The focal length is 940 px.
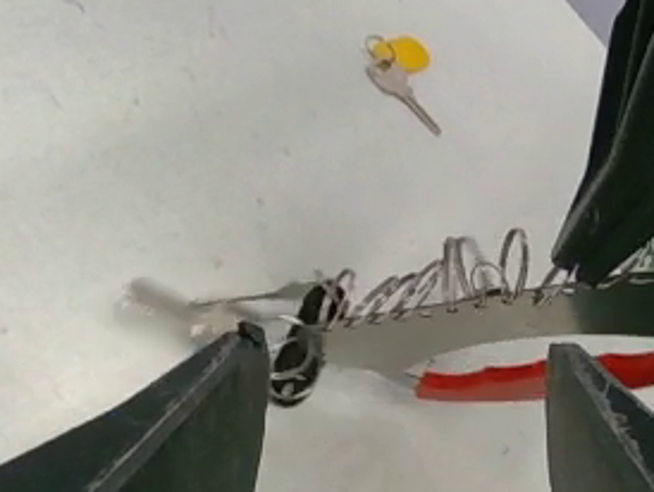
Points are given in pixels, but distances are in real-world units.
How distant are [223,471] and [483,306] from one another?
161 millimetres

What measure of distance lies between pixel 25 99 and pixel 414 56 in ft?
0.82

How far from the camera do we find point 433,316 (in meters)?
0.29

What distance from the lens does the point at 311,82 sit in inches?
18.70

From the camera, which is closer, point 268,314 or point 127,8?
point 268,314

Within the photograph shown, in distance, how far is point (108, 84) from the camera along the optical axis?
393 millimetres

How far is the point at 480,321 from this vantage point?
0.28 meters

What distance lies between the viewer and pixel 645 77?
8.31 inches

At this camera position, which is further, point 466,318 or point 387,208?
point 387,208

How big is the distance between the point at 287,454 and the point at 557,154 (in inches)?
12.76

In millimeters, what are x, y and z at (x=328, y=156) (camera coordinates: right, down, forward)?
(2, -42, 449)

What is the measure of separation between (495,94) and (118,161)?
0.29m

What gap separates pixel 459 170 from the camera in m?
0.51

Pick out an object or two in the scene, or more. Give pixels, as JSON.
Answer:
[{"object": "keyring", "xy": [392, 80]}]

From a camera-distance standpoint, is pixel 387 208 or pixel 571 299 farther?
pixel 387 208

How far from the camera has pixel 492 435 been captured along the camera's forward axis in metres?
0.41

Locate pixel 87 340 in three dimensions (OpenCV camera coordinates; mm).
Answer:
(-78, 31, 320)

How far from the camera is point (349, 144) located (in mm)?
464
